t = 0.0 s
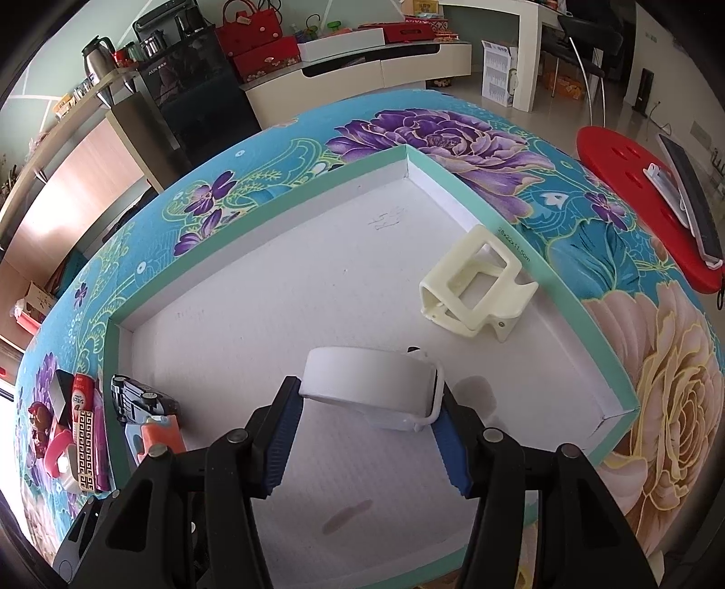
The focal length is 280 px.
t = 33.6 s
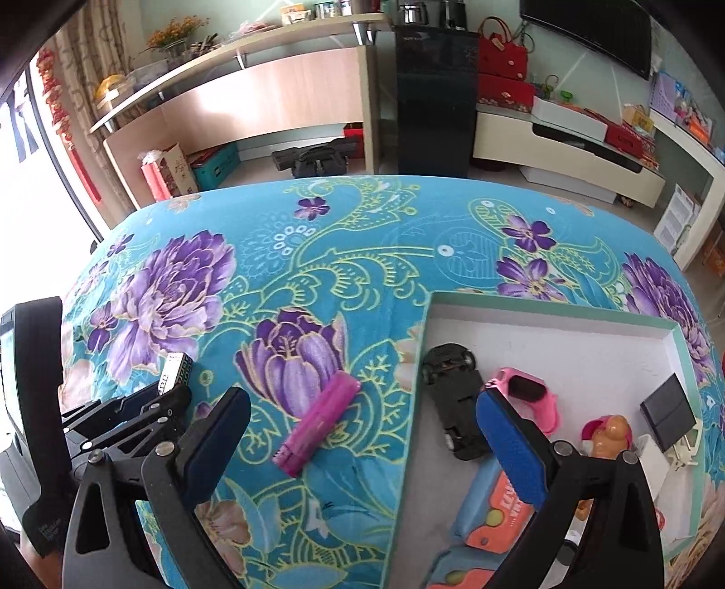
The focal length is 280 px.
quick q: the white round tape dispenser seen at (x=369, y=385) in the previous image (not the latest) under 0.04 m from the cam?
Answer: nope
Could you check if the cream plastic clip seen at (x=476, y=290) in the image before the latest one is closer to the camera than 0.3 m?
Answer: yep
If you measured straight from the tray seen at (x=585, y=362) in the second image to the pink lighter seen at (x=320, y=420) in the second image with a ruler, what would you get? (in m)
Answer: 0.21
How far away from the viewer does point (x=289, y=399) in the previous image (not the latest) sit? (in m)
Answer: 0.10
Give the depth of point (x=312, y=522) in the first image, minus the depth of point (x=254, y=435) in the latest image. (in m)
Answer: -0.06
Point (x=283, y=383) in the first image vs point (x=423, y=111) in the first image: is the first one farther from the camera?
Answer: nope
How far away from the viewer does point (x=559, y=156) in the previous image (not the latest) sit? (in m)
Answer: 0.20
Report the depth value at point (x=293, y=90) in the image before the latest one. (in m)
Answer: 0.89
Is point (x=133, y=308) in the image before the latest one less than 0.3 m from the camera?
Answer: yep
